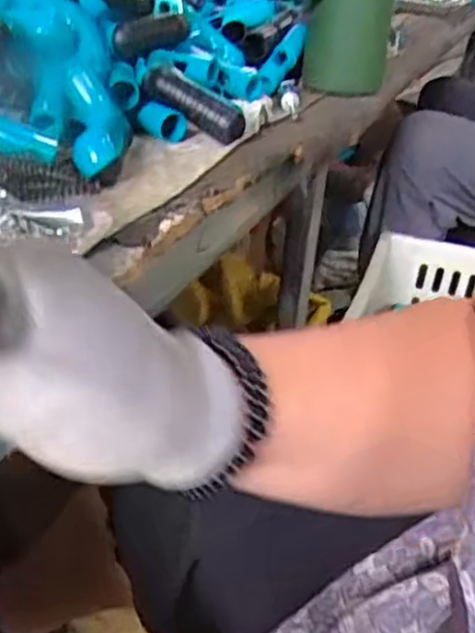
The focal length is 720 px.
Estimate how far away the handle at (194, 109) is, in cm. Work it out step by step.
Edge pixels: (146, 73), (243, 134)
True size ≈ 11.0 cm
Apparent size = √((243 − 146)² + (134 − 73)²) = 115 px
Depth = focal length × true size ÷ apparent size = 720 × 11.0 ÷ 115 = 68.9 cm
